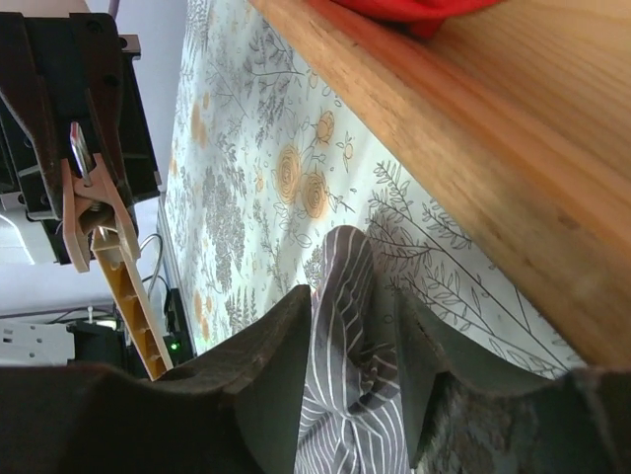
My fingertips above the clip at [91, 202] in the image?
No.
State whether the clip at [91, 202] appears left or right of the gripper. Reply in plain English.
Horizontally, the clip at [91, 202] is offset from the gripper to the left.
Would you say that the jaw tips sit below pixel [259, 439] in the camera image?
No.
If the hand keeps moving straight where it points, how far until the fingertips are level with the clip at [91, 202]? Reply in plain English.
Ignoring sideways offset, the clip at [91, 202] is ahead of the fingertips along the gripper's pointing direction by 0.039 m.
